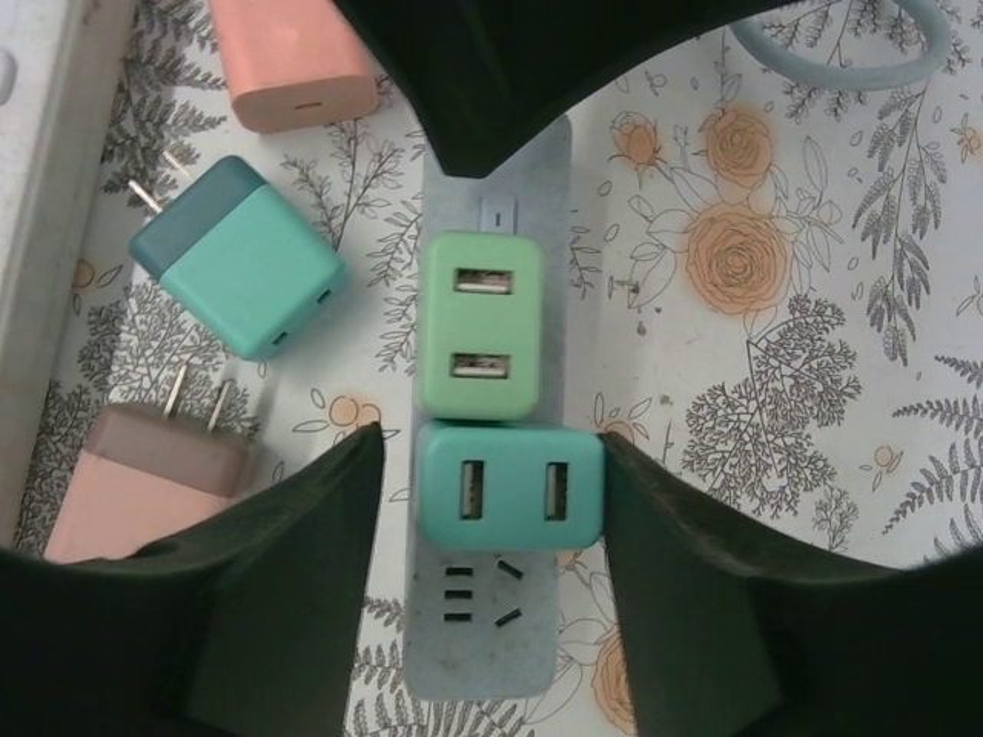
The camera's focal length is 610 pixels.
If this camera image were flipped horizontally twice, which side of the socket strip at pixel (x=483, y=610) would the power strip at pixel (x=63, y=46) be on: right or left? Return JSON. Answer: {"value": "left"}
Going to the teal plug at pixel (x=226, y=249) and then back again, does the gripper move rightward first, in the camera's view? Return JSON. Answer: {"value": "no"}
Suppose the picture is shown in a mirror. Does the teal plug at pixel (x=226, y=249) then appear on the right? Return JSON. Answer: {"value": "yes"}
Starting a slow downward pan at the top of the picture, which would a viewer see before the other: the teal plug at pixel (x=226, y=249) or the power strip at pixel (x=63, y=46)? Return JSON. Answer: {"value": "the power strip"}
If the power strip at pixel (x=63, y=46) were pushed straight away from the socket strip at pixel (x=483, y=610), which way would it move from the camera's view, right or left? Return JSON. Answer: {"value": "left"}
